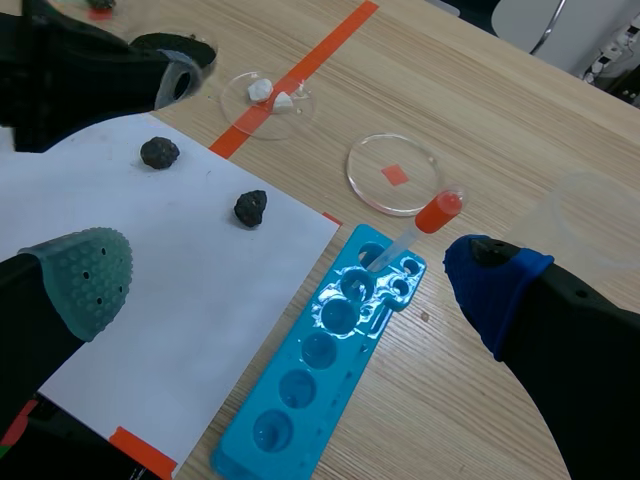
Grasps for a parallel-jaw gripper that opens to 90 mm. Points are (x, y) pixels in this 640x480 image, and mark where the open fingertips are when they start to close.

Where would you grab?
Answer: [[250, 118], [269, 74]]

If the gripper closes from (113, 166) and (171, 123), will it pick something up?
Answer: No

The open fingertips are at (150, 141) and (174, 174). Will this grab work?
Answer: Yes

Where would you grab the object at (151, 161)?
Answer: [[147, 133], [175, 183]]

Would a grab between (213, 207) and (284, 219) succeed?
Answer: Yes

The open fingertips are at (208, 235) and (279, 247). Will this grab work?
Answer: No

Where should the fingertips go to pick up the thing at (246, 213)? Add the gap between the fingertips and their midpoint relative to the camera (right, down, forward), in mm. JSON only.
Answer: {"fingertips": [[222, 206], [276, 216]], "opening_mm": 44, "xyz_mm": [-62, -21, 316]}

